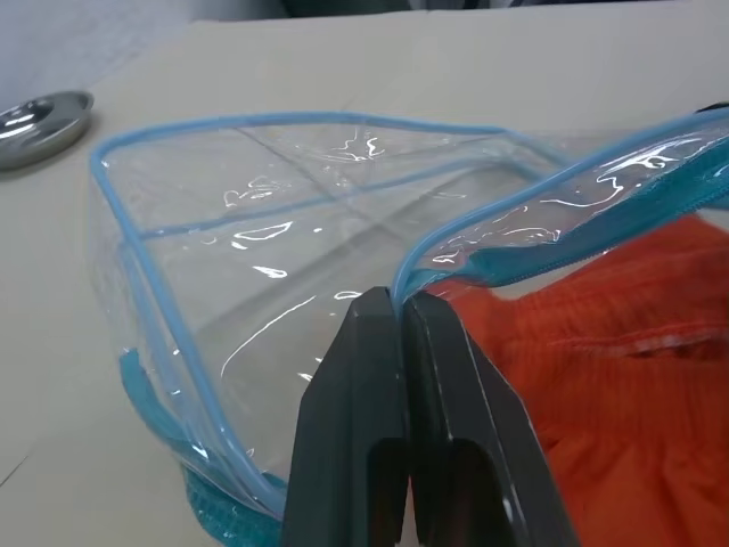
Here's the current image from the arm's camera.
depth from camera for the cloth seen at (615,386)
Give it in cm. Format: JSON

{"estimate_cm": 15.1}

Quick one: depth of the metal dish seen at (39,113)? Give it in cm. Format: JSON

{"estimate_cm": 52.3}

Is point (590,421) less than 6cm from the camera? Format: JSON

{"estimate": false}

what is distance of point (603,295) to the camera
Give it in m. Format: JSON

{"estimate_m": 0.164}

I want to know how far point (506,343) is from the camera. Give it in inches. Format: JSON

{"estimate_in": 6.4}

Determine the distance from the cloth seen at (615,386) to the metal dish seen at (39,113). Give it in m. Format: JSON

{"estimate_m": 0.641}

